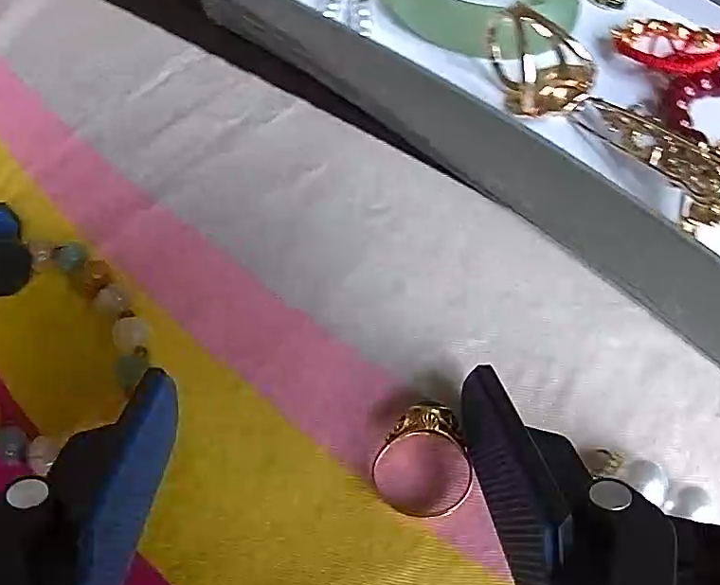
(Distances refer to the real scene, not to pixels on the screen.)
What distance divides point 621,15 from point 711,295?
0.160m

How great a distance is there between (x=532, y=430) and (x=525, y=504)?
0.061ft

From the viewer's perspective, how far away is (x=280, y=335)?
141 mm

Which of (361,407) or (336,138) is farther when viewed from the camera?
(336,138)

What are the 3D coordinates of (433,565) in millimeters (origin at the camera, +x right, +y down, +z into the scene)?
(16, 57, 111)

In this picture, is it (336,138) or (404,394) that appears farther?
(336,138)

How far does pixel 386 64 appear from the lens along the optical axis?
0.157 m

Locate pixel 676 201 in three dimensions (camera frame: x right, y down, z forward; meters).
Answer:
(0.098, -0.026, 0.160)

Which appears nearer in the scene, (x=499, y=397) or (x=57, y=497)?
(x=57, y=497)

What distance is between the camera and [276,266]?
0.499 feet

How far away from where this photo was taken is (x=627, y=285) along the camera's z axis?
141 millimetres

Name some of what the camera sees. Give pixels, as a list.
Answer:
- gold ring (423, 460)

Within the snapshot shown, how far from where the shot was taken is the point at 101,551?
0.072 meters

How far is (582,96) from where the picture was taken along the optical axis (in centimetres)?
16.4

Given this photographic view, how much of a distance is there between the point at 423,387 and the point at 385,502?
0.028 m

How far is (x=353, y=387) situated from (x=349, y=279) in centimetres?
3.0

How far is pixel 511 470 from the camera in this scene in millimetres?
91

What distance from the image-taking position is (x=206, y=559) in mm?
112
